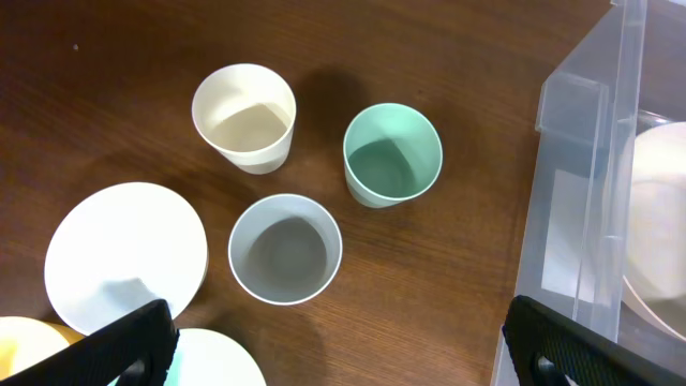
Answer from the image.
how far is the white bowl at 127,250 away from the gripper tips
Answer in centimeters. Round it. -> 29 centimeters.
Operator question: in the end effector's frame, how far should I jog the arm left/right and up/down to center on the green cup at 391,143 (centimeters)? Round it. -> Right 4 centimeters; down 3 centimeters.
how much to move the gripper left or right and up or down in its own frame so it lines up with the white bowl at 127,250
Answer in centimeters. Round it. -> Left 20 centimeters; down 11 centimeters.
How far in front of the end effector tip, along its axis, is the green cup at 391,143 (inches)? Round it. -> 10 inches.
